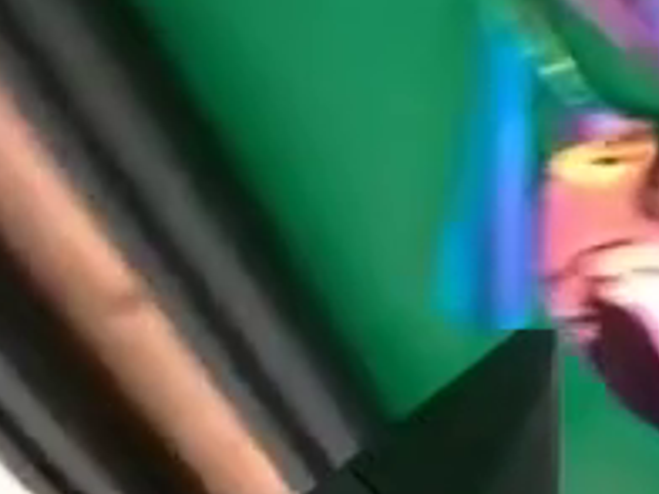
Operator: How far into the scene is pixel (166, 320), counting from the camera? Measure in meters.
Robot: 0.245 meters
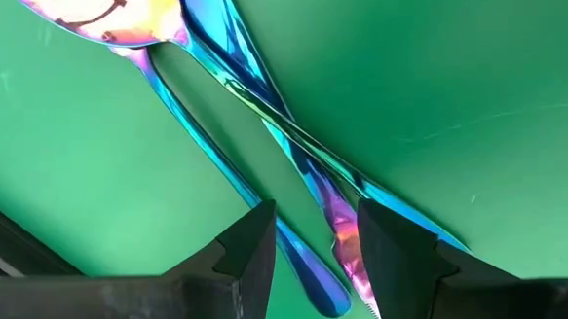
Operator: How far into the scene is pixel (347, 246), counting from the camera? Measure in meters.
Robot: 0.139 meters
